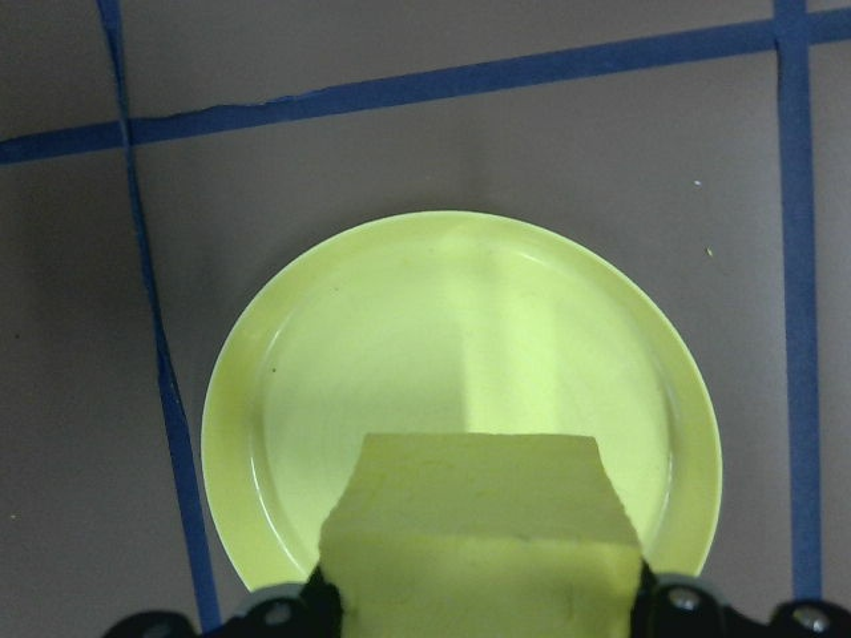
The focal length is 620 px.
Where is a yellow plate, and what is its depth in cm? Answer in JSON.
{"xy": [466, 334], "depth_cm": 24.0}
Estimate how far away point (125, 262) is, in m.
0.260
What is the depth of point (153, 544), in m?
0.281
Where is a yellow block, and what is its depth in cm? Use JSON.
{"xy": [479, 525], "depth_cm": 12.6}
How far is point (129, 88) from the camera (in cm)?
24.7
